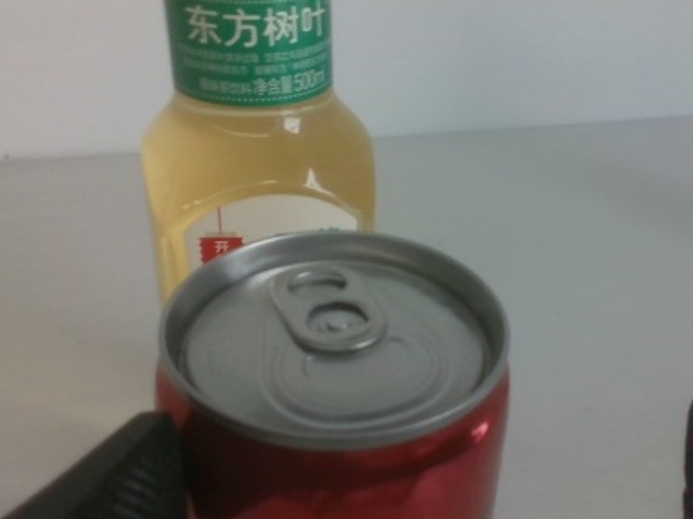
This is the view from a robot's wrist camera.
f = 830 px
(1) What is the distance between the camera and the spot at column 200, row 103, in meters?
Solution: Maybe 0.204 meters.
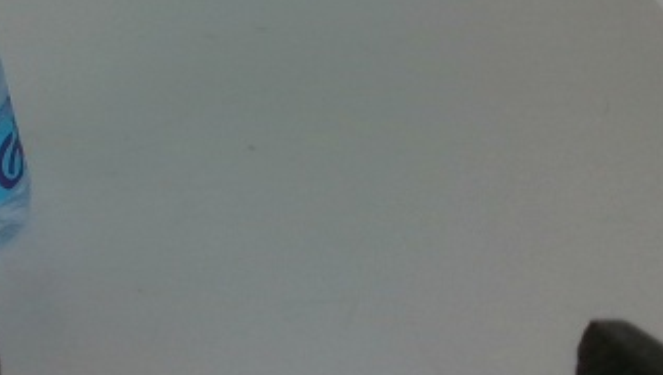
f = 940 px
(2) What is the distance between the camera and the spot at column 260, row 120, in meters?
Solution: Maybe 0.472 meters.
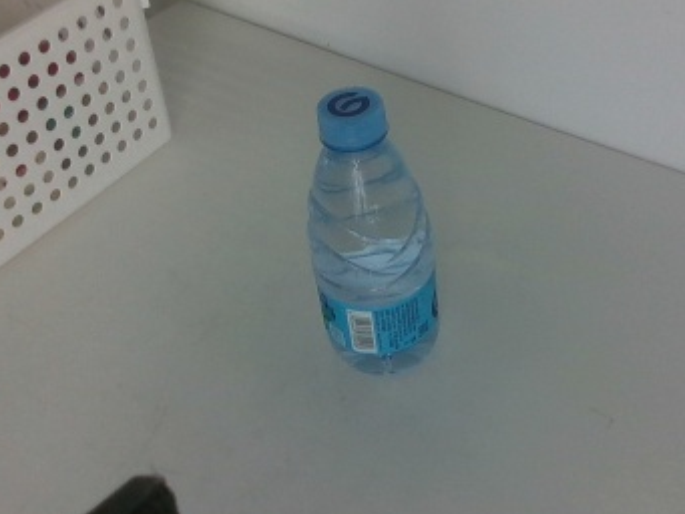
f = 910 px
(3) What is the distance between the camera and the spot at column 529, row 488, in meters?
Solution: Maybe 0.445 meters.
